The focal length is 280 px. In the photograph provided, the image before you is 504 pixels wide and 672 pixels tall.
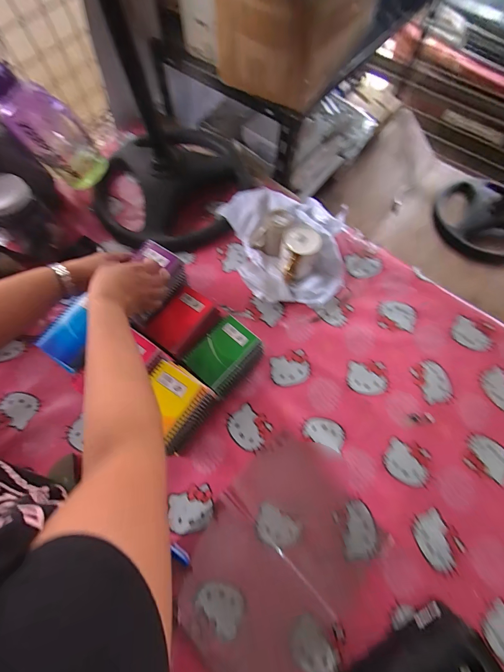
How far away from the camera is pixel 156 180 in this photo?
695mm

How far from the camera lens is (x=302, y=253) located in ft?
1.918

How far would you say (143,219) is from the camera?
74.5 centimetres

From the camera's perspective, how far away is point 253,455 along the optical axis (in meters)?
0.532

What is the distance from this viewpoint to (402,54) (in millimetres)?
1093

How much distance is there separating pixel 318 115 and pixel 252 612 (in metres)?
1.258

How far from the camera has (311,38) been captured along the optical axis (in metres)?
0.523

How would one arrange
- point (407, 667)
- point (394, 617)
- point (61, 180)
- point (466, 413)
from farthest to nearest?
point (61, 180)
point (466, 413)
point (394, 617)
point (407, 667)

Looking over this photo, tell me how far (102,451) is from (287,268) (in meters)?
0.476

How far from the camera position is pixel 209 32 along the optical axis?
661 mm

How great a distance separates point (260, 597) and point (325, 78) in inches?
40.14

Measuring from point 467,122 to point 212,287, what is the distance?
1.393 metres

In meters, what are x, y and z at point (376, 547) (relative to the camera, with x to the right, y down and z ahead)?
(0.209, 0.353, 0.472)

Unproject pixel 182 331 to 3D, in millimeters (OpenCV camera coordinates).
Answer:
(-138, -10, 562)

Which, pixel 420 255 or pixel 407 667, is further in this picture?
pixel 420 255

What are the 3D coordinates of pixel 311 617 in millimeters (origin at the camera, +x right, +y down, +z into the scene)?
(95, 447, 449)

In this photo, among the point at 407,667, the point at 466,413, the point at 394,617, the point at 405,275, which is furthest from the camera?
the point at 405,275

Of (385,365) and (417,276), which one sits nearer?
(385,365)

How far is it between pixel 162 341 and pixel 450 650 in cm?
61.6

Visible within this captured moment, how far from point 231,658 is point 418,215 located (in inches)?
55.27

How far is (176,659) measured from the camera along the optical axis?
0.421 meters

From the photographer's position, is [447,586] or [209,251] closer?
[447,586]

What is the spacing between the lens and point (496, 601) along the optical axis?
0.458 metres
